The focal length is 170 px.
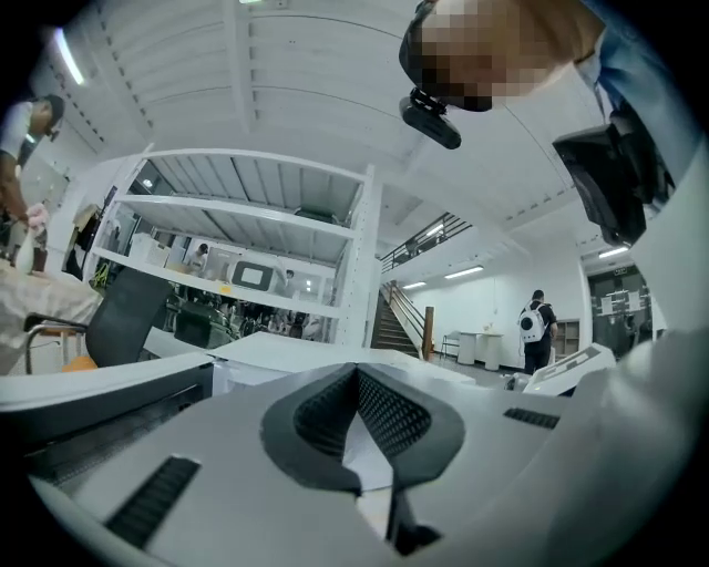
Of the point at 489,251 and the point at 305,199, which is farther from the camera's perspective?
the point at 489,251

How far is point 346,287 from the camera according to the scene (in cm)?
80.1

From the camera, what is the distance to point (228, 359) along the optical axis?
0.172 metres

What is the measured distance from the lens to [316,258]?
4.449ft

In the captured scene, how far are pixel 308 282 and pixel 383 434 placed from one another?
5981mm

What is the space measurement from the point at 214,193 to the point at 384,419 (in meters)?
1.926

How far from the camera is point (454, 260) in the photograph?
12.876 ft

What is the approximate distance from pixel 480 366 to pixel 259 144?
5570 mm

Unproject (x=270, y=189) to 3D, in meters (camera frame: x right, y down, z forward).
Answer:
(-0.656, -0.735, 1.134)

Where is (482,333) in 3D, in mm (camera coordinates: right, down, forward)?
(2824, 1120, 3096)

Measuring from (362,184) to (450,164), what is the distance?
4.804 feet

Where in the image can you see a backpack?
(535,326)

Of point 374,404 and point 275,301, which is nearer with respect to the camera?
point 374,404

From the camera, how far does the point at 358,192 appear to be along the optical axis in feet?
3.518

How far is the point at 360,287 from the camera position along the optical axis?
1252 mm

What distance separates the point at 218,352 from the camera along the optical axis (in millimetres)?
182

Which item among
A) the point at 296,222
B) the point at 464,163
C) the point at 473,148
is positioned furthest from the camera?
the point at 464,163

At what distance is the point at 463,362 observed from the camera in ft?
10.790
